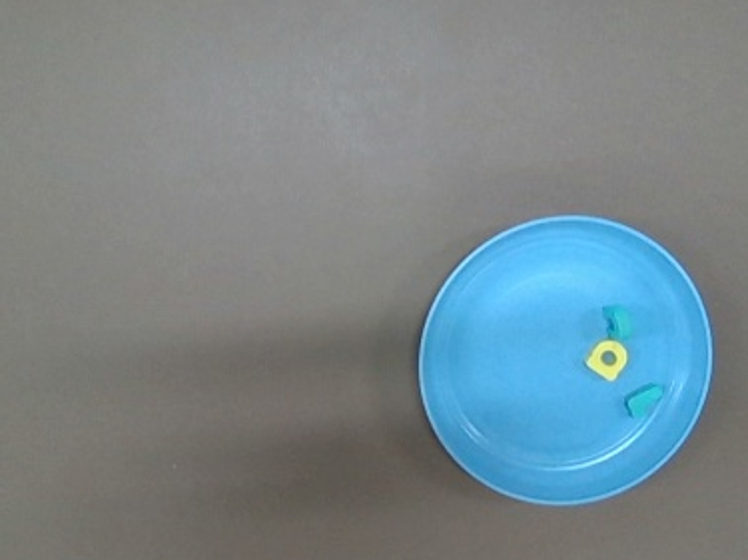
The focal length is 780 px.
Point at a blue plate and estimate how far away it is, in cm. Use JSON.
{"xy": [543, 429], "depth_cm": 53.8}
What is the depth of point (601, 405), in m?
0.54
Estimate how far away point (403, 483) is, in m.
0.55
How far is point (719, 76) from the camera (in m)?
0.52
